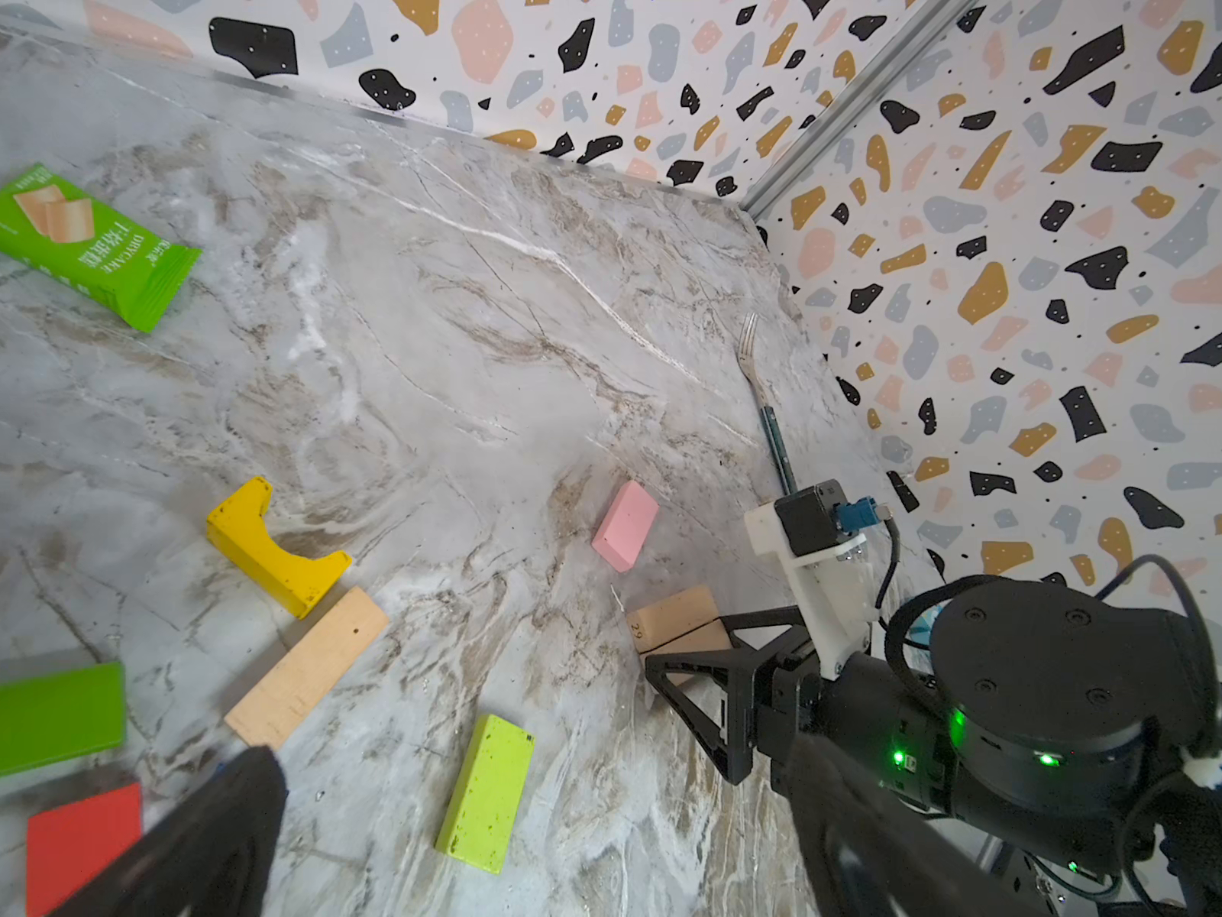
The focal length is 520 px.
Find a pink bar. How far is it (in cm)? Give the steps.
Position in the image: (625, 526)
Endpoints: (608, 562), (644, 489)
Apparent span = √((644 - 608)² + (562 - 489)²) = 81 px
Physical span ≈ 6.2 cm
Distance from the camera = focal length × physical span / apparent span = 520 × 6.2 / 81 = 39.8 cm
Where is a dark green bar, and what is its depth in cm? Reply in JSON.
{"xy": [0, 730], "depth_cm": 17.9}
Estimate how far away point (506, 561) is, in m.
0.324
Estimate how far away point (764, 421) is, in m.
0.536
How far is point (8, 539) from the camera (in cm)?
21.1
